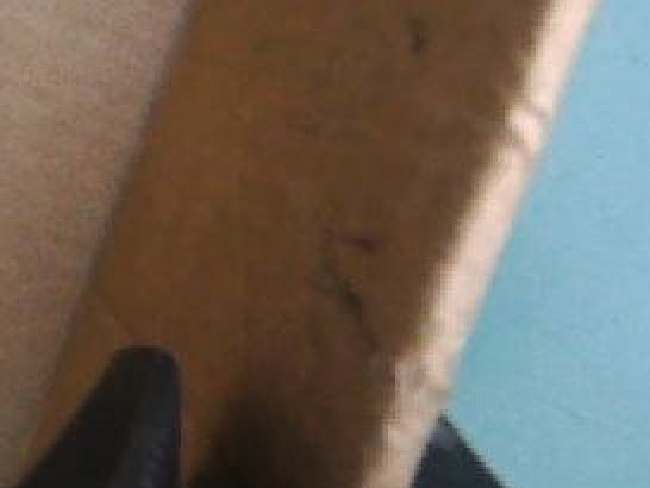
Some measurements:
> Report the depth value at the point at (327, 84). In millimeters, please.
About 116 millimeters.
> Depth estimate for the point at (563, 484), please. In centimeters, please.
Around 20.0 centimeters.
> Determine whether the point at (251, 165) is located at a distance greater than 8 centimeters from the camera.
Yep
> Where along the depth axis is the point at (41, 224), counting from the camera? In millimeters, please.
Looks like 186 millimeters.
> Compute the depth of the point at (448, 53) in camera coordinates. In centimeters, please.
Maybe 9.2 centimeters.
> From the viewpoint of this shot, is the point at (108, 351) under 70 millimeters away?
Nope
